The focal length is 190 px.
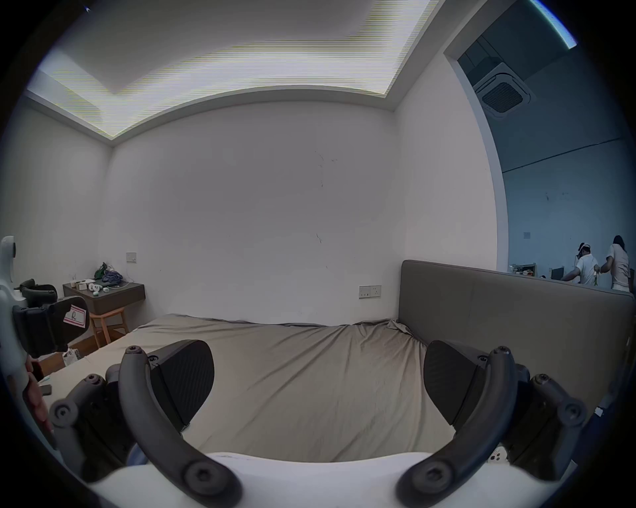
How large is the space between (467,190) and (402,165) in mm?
761

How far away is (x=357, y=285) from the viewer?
54.11 inches

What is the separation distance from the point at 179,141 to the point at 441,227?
218.1 cm

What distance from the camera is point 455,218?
825mm

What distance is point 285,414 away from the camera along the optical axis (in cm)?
50.3

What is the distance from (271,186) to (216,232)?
53.9 cm

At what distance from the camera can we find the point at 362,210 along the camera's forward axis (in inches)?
53.07

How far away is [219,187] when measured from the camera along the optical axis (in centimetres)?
126.8

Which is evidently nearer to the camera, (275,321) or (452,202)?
(452,202)

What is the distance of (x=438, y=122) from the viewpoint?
81.1 cm

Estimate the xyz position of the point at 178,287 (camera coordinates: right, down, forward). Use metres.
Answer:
(-1.162, 0.273, 1.279)

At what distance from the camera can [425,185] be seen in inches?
42.33

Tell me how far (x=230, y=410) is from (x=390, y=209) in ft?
5.05

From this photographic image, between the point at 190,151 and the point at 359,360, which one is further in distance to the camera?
the point at 190,151

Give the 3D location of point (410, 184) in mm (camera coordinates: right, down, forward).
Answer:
(708, -538, 1264)

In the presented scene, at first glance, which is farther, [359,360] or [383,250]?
[383,250]

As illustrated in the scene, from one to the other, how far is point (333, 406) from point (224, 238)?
1.26 metres

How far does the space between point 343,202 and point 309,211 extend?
25.8 centimetres

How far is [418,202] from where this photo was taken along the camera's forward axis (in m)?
1.18

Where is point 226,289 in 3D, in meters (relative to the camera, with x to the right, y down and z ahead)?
(-0.695, 0.265, 1.312)

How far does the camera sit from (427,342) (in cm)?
93.0
